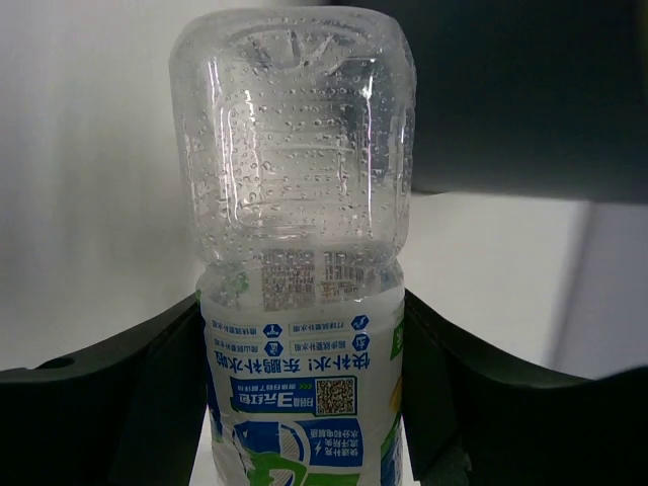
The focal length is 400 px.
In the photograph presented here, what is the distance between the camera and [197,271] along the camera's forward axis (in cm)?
31.2

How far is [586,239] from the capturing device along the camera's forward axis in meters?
0.505

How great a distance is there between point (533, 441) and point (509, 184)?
22.0 centimetres

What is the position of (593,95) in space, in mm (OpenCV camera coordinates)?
(108, -61, 156)

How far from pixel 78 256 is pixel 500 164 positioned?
0.932 ft

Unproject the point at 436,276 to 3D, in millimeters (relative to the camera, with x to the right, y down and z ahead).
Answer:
(118, 29, 416)

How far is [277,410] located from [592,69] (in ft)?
0.548

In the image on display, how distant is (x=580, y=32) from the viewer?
5.81 inches

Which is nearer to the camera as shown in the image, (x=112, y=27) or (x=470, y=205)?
(x=112, y=27)

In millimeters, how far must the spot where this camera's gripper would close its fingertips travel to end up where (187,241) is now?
185

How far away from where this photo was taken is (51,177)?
0.853 ft

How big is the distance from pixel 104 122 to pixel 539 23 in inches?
10.23

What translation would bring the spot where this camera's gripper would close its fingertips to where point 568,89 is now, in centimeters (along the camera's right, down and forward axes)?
(10.8, -8.3, 1.3)

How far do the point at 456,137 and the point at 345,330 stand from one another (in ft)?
0.586

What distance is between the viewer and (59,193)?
264 mm

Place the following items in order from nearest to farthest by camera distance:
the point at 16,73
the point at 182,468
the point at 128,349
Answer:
the point at 128,349 < the point at 182,468 < the point at 16,73

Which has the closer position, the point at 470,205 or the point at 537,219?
the point at 470,205

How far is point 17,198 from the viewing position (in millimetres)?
255

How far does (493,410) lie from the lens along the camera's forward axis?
62mm

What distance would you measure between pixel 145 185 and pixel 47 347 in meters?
0.134

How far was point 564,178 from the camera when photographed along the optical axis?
0.206 metres

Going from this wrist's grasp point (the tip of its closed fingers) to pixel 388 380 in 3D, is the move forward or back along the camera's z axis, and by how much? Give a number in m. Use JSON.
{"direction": "back", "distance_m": 0.045}

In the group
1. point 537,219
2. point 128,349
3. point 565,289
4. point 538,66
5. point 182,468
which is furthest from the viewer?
point 565,289

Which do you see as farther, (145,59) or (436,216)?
(436,216)

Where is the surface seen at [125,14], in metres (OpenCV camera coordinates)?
(-0.132, -0.156, 0.260)

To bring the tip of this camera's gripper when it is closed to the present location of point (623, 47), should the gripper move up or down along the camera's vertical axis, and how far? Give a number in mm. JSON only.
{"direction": "up", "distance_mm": 88}

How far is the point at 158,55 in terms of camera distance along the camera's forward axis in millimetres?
272
